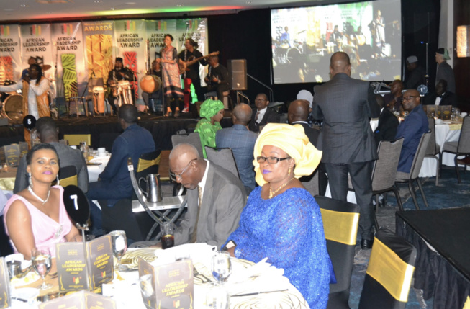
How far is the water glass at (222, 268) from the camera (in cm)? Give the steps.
Endpoints: (221, 250), (221, 282)
Real size ≈ 12.8 cm
Size in the image = 282 − 250 = 32 px
Focal length ≈ 510 px
Distance from the camera = focal length × real size / size in the image = 510 × 12.8 / 32 = 204.0 cm
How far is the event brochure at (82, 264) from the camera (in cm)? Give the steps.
Endpoints: (56, 262), (113, 262)
Real size ≈ 23.8 cm
Size in the image = 113 − 56 = 57 px
Distance from the camera = focal length × real size / size in the image = 510 × 23.8 / 57 = 212.9 cm
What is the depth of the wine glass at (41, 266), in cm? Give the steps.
Endpoints: (41, 253), (41, 288)
Real size ≈ 15.7 cm
Size in the image = 288 − 253 = 35 px
Distance from the camera = focal length × real size / size in the image = 510 × 15.7 / 35 = 228.8 cm
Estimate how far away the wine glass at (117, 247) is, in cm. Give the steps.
Endpoints: (111, 231), (119, 270)
Real size ≈ 18.8 cm
Size in the image = √((119 − 111)² + (270 − 231)²) = 40 px
Distance from the camera = focal length × real size / size in the image = 510 × 18.8 / 40 = 239.7 cm
